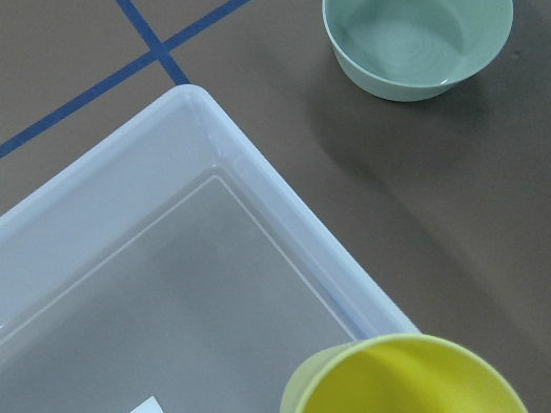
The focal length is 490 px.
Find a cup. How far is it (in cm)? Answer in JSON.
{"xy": [411, 392], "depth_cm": 21.2}
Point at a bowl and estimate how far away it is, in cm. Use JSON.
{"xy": [417, 13], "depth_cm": 35.8}
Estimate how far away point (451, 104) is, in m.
0.34
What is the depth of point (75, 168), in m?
0.24
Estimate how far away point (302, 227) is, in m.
0.25
